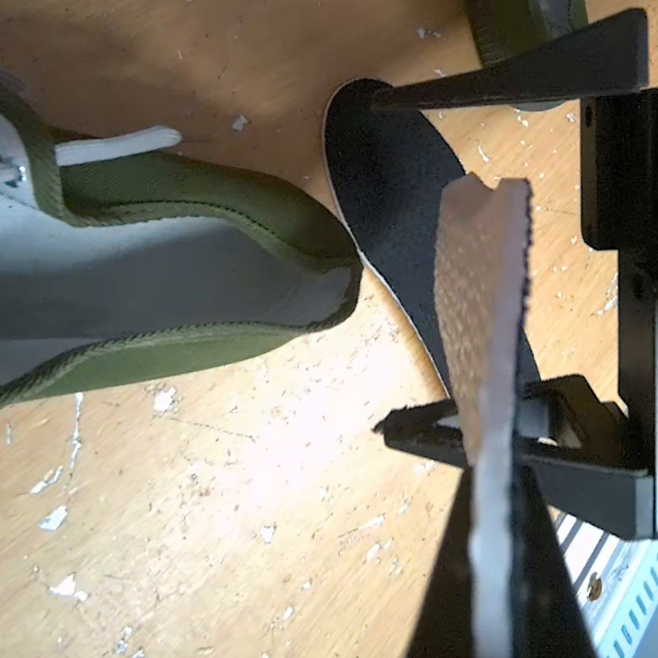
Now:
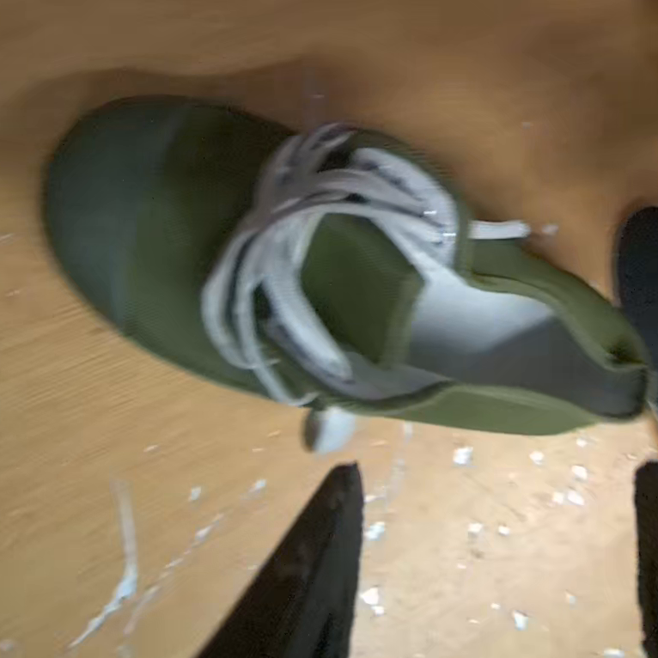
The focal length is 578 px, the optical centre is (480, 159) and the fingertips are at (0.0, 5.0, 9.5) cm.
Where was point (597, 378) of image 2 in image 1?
[300, 284]
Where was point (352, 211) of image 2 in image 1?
out of view
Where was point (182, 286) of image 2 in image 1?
out of view
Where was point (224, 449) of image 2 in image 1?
out of view
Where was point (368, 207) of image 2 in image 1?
out of view
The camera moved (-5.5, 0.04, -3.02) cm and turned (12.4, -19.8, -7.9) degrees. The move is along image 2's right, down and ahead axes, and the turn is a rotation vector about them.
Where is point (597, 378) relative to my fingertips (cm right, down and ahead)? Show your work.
In image 1: (300, 284)
Lens distortion: small
Without the rotation = (300, 284) rotated by (-12.4, 19.8, 7.9) degrees = (476, 401)
Shift in x = 476 - 597 = -121 px
Pixels from centre = 476 - 480 = -4 px
Depth = (focal length * move right - pixels from centre * move ahead) / shift = (578 * (-5.5) - (-4) * (-3.02)) / (-121) = (-3179 - 12.08) / (-121) = -3191.08 / (-121) = 26.4 cm
Right of the camera: about 5.3 cm
Down from the camera: about 9.3 cm
Offset = (right, down, depth) - fingertips = (5.3, 9.3, 26.4) - (0.0, 5.0, 9.5) = (5.3, 4.3, 16.9) cm
Between the fingers? no
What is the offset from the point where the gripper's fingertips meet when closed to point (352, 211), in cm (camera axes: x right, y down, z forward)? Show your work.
In image 1: out of view, so can't triangulate
Estimated depth: about 19.8 cm
Right of the camera = (x - centre x) * depth / focal length = (352 - 480) * 19.8 / 578 = -4.4 cm
Down from the camera = (y - centre y) * depth / focal length = (211 - 159) * 19.8 / 578 = 1.8 cm
Offset = (right, down, depth) - fingertips = (-4.4, 1.8, 19.8) - (0.0, 5.0, 9.5) = (-4.4, -3.2, 10.3) cm
Between the fingers? no
